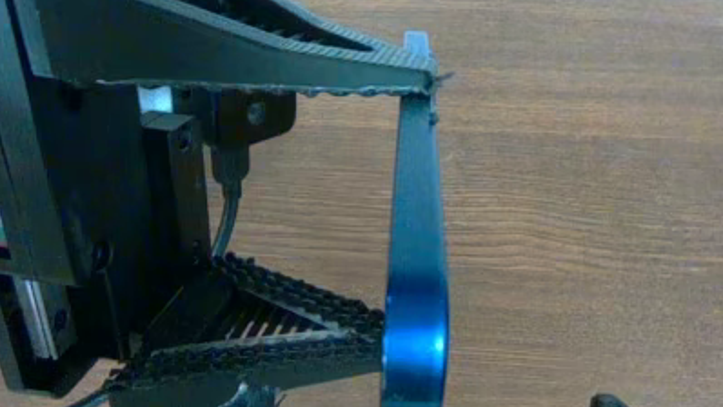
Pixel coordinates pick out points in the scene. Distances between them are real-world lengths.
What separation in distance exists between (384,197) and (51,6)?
310 mm

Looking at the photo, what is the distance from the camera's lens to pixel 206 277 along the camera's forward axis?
19.9cm

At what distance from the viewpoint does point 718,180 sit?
1.263ft

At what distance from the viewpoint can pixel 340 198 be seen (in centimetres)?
42.0

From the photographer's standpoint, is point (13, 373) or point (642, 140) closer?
point (13, 373)

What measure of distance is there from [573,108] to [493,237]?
12.5 centimetres

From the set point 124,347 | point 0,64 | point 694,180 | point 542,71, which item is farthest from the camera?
point 542,71

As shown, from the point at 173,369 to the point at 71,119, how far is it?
0.224 ft

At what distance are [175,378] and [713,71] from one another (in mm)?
444

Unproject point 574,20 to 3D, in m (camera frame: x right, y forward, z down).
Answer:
(0.177, 0.468, -0.151)

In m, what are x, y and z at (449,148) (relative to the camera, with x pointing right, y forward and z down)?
(0.065, 0.427, -0.041)

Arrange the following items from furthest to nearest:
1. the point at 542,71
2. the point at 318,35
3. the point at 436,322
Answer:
the point at 542,71 > the point at 318,35 > the point at 436,322

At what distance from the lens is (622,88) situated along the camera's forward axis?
43.2 centimetres

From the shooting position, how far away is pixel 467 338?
36.0cm

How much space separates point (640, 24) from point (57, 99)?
17.89 inches

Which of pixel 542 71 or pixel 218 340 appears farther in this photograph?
pixel 542 71

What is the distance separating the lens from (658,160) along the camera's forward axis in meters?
0.398

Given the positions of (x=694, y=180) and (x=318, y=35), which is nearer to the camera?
(x=318, y=35)

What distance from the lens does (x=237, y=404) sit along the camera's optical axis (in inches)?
3.44

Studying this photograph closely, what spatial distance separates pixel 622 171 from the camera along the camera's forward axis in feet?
1.307

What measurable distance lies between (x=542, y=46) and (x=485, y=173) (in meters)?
0.129

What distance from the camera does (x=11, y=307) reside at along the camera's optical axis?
6.06 inches

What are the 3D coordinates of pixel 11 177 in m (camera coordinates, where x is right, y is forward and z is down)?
(-0.073, 0.134, -0.006)
